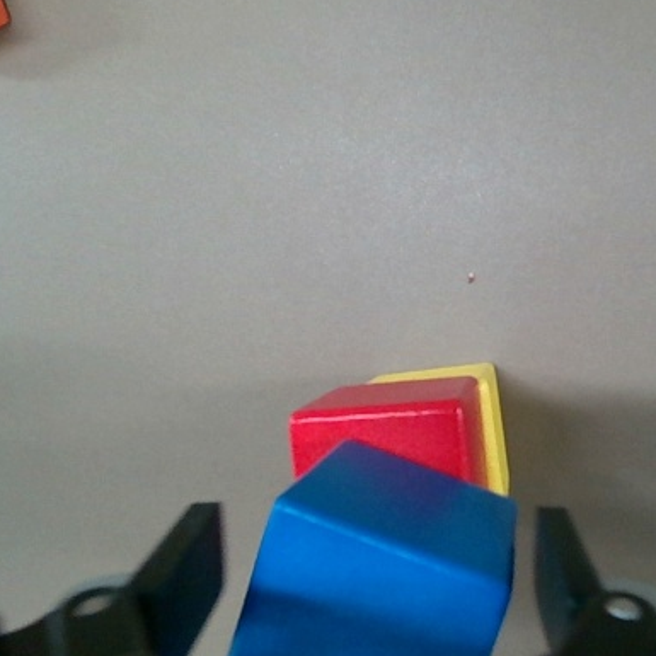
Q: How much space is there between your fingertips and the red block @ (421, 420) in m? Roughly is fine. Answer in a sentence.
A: The red block @ (421, 420) sits 0.03 m from the gripper's fingertips.
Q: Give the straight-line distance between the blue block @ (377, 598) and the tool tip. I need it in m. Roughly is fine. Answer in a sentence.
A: From the end effector fingertips to the blue block @ (377, 598) it is 0.04 m.
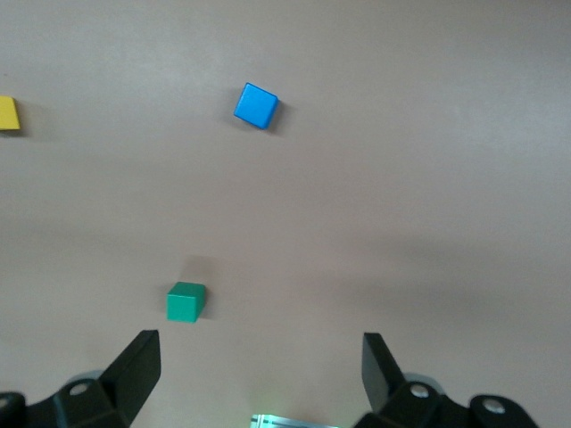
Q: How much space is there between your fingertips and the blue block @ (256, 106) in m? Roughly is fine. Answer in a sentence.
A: The blue block @ (256, 106) sits 0.39 m from the gripper's fingertips.
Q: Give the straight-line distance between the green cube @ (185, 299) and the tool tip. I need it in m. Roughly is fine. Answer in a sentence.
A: From the end effector fingertips to the green cube @ (185, 299) it is 0.44 m.
